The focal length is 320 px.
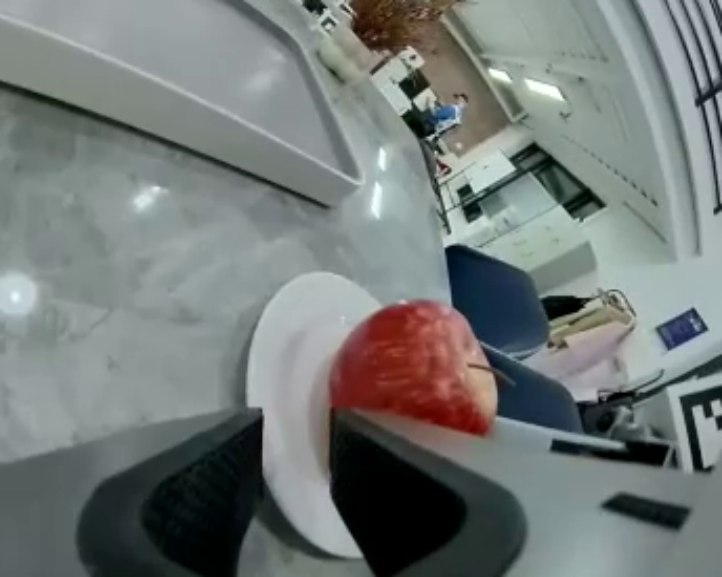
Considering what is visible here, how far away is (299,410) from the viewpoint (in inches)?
5.45

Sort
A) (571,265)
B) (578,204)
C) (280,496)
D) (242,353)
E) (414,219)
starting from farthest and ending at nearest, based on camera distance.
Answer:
(578,204) > (571,265) > (414,219) > (242,353) > (280,496)

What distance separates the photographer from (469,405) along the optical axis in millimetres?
122

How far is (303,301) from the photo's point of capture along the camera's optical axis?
0.17 meters

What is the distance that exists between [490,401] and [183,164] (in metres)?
0.19

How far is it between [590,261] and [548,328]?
356.7cm

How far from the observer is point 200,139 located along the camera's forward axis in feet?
0.48

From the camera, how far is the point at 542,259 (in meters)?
3.61

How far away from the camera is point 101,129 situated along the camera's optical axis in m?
0.11

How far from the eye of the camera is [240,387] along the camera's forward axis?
0.13m

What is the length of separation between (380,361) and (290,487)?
0.205ft

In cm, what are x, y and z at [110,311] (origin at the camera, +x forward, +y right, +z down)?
(9.2, -8.9, 1.0)

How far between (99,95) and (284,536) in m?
0.21

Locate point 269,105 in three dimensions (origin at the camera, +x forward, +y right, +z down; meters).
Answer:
(0.232, -0.072, -0.154)

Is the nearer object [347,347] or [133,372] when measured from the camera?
[133,372]

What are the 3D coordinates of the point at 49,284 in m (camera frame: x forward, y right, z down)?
(0.076, -0.103, 0.001)

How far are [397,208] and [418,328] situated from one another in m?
0.32

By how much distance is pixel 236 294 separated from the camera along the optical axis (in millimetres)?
145

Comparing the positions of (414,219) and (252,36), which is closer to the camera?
(252,36)

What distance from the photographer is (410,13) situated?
0.43 metres

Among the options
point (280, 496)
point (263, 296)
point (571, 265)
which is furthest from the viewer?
point (571, 265)

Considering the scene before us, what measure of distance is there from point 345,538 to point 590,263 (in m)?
4.30

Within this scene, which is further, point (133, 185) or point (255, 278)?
point (255, 278)
